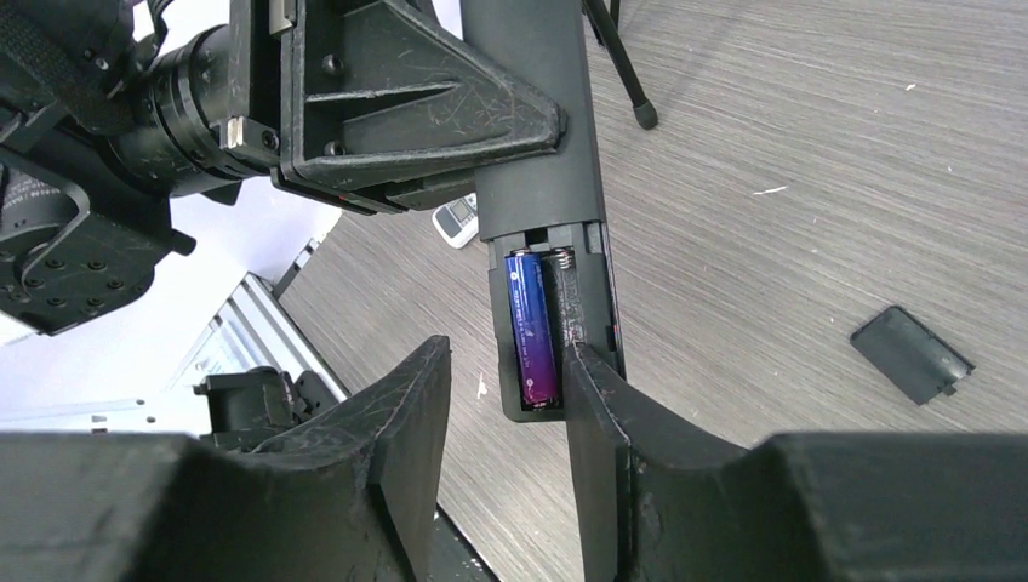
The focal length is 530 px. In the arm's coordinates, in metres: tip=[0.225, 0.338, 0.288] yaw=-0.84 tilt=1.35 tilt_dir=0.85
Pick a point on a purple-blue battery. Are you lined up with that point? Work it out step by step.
Purple-blue battery: at (537, 369)
Going straight down, the gripper lands at: (510, 354)
Gap right in the image ≈ 0.008 m
Gap up in the image ≈ -0.005 m
Image right, in the arm's axes = (cos(yaw), sin(yaw)) = (cos(-0.84), sin(-0.84)) = (0.667, -0.745)
Image up, in the arm's axes = (-sin(yaw), cos(yaw)) = (0.745, 0.667)
Move = gap right · image right + gap up · image up = 0.008 · (0.667, -0.745) + (-0.005) · (0.745, 0.667) = (0.002, -0.009) m
Goal = tip + move = (0.225, 0.338) + (0.002, -0.009) = (0.227, 0.329) m
Distance to move = √(0.002² + (-0.009)²) = 0.009 m
Lined up (within 0.02 m)? 0.009 < 0.02, so yes
